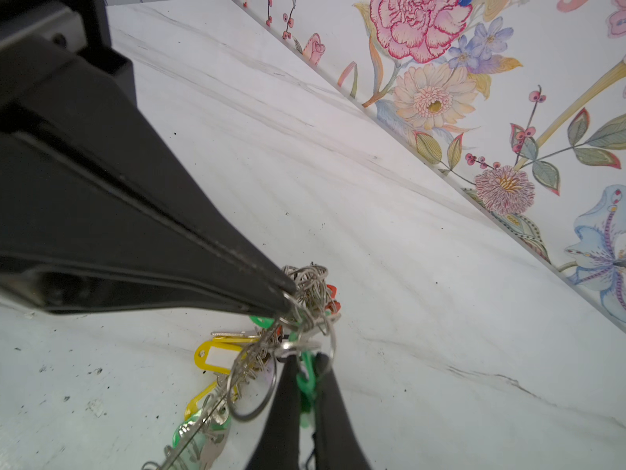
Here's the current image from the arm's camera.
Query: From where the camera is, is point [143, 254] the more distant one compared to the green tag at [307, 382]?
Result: no
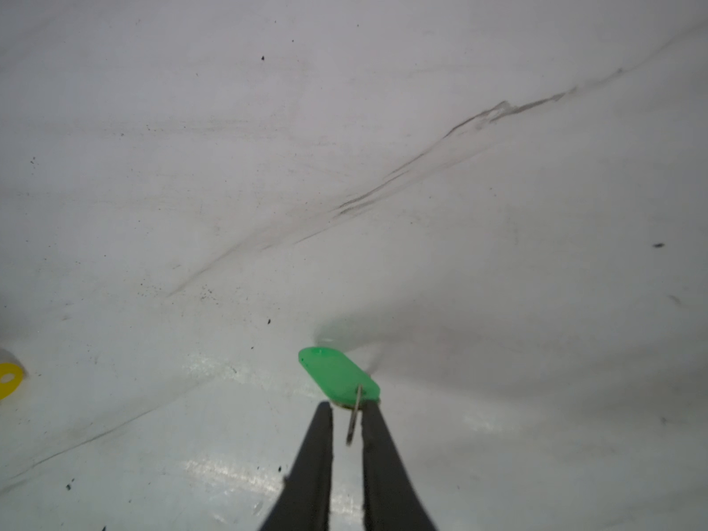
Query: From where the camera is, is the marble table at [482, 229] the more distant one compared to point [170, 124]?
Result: no
